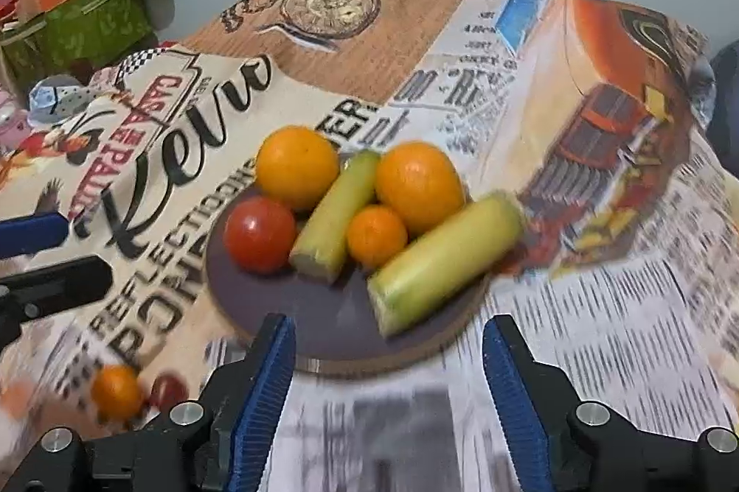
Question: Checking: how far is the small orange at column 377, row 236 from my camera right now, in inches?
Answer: About 10.7in

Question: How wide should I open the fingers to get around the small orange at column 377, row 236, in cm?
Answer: About 3.8cm

